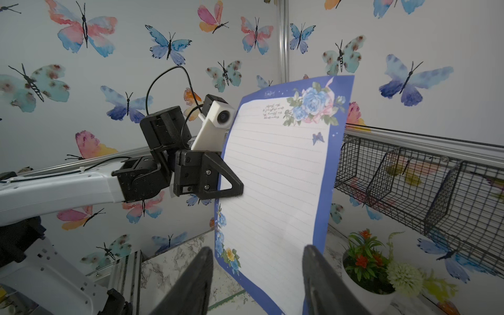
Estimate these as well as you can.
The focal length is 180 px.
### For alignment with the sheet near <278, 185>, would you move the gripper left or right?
right

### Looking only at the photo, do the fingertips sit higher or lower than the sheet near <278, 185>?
lower

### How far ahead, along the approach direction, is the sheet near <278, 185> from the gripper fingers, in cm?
9.2

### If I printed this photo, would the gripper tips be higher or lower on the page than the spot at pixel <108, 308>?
higher

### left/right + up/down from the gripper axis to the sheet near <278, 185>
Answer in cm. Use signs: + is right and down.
[2.5, 2.1]

